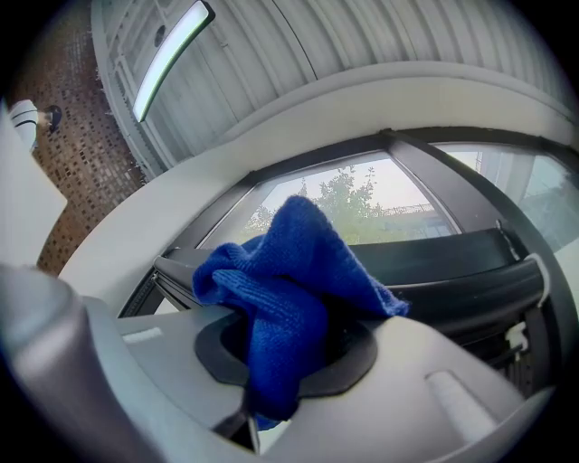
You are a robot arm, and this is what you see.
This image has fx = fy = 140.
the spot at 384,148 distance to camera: 59.1 cm
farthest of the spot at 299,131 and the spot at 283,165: the spot at 283,165
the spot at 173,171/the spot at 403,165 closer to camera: the spot at 403,165
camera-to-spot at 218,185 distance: 76.8 cm
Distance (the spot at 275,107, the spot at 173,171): 70.5 cm
